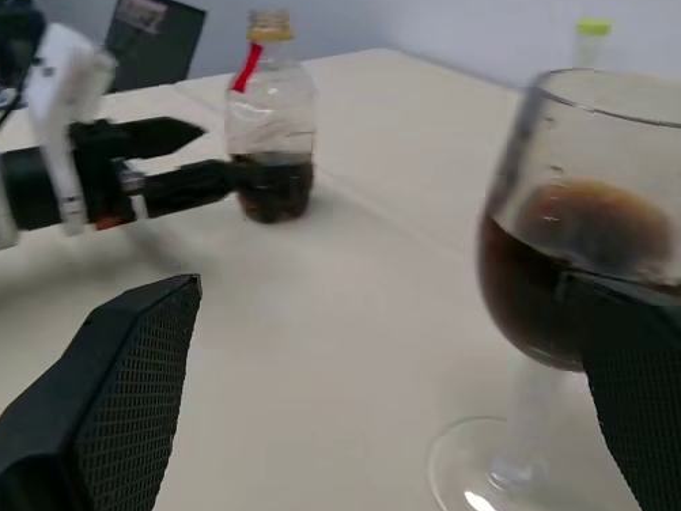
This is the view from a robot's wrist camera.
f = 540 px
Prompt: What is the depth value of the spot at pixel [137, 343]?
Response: 2.8 inches.

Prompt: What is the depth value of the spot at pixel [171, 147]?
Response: 14.7 inches.

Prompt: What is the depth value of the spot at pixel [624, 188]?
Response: 5.9 inches.

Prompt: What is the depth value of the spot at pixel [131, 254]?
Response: 14.8 inches.

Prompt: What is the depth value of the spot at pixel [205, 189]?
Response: 13.9 inches.

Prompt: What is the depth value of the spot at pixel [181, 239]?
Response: 15.6 inches.

